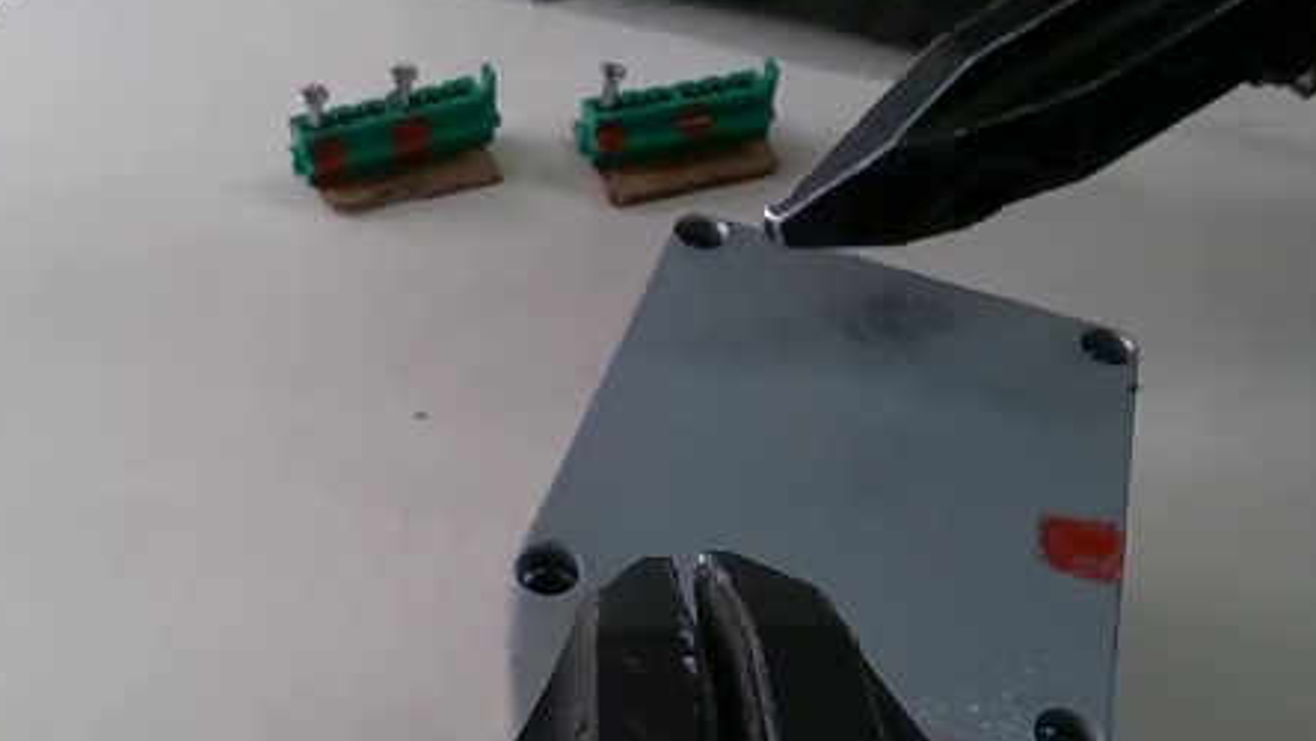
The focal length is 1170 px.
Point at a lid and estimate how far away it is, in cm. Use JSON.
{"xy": [858, 493], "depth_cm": 15.3}
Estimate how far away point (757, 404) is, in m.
0.16
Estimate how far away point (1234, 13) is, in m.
0.15
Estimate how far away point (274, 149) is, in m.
0.28
